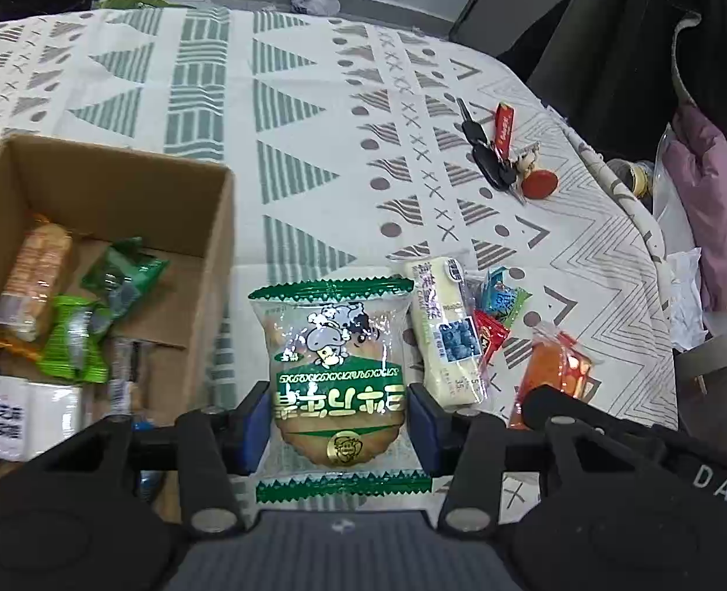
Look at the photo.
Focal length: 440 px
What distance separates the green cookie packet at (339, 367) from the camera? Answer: About 14.1 centimetres
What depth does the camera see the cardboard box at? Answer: About 21.3 centimetres
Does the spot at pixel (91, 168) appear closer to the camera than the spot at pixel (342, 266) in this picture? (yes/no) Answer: Yes
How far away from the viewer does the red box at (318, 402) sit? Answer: Not in frame
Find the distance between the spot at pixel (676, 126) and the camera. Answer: About 55.8 centimetres
